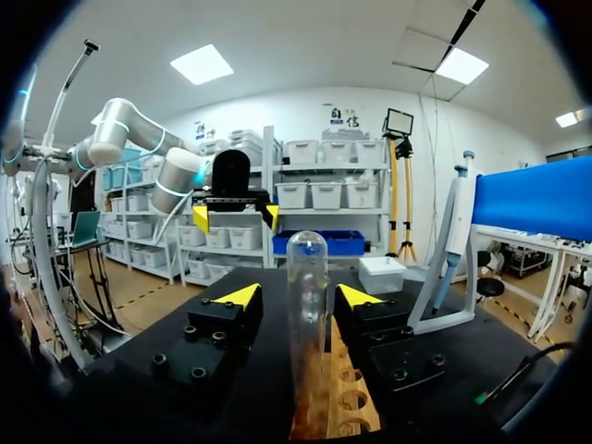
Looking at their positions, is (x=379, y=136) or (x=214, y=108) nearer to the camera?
(x=379, y=136)

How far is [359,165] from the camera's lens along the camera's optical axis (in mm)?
1692

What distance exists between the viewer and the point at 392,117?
138.4cm

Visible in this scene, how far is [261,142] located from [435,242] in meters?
2.50

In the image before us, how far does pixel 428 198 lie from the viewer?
6.834 ft

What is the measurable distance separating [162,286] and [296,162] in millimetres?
2233

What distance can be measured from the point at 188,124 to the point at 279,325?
3.34 metres

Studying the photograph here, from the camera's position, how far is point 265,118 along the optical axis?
237.9 centimetres

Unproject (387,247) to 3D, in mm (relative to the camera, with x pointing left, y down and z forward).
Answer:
(-914, 331, 1889)

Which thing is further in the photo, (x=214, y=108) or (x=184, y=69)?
(x=214, y=108)

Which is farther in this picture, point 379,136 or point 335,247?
point 379,136

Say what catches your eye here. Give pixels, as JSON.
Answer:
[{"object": "tube", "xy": [307, 306]}]

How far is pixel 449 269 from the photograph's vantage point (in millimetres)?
192

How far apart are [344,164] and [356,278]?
1.37m

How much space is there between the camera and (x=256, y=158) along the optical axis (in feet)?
6.75

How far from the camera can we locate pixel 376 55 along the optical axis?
4.883 feet

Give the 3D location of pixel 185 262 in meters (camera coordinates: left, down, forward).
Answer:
(1.502, 0.608, 2.195)

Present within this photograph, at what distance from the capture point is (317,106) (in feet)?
7.47
